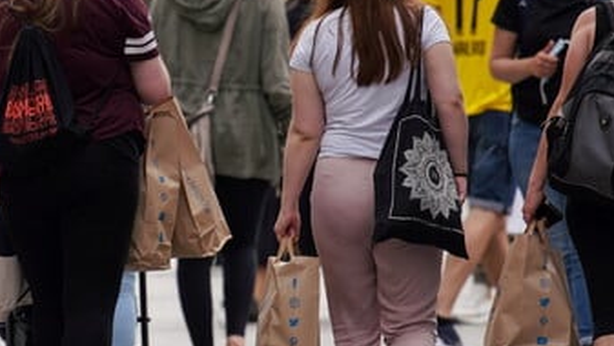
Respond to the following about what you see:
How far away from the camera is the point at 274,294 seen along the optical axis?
16414mm

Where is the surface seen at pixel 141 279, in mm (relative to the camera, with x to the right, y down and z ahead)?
(-517, 332, 18480)

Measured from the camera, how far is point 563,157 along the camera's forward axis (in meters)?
16.5

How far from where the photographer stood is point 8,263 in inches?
683

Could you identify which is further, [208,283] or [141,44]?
[208,283]

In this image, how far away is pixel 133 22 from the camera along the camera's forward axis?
16.2m

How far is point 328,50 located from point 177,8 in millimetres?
4506

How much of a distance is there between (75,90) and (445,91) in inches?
41.2

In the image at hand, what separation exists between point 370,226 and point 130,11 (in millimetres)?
895

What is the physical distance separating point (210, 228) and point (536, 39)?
11.6 feet

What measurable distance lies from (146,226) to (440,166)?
0.95 m

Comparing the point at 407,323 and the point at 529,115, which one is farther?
the point at 529,115

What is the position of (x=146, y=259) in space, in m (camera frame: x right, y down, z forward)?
(-0.45, 0.24, 16.65)

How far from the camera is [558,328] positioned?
55.1 ft

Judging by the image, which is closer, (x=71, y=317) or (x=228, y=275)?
(x=71, y=317)

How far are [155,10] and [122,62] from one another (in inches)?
192

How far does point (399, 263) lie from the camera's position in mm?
16364

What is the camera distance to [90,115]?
16.1 m

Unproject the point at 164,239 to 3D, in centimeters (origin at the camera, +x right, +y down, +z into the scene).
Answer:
(-40, 19, 1673)

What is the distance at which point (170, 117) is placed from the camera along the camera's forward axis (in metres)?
17.0

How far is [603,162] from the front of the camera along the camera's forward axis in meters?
16.4
